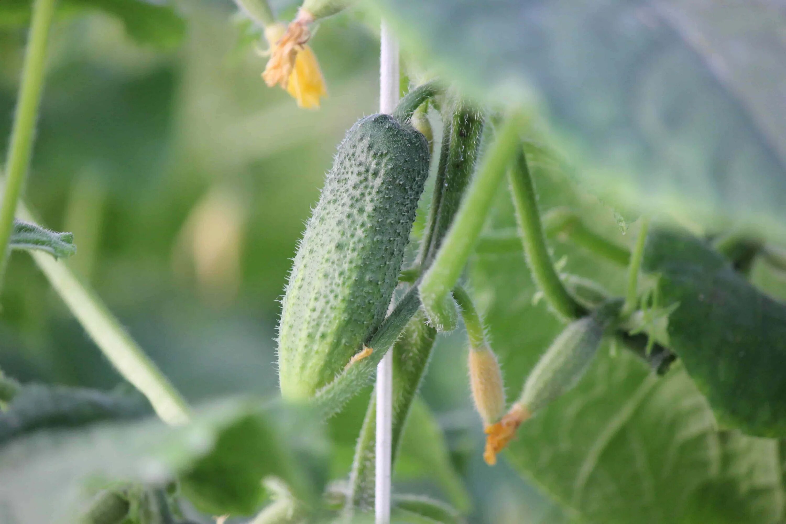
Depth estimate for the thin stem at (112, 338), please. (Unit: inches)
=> 17.7 inches
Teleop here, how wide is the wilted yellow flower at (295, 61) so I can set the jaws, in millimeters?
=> 19 millimeters
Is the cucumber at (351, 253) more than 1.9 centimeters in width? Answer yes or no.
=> yes
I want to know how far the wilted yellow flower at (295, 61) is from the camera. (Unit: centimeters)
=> 41.1 centimeters
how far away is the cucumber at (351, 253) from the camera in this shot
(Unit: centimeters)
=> 38.4 centimeters
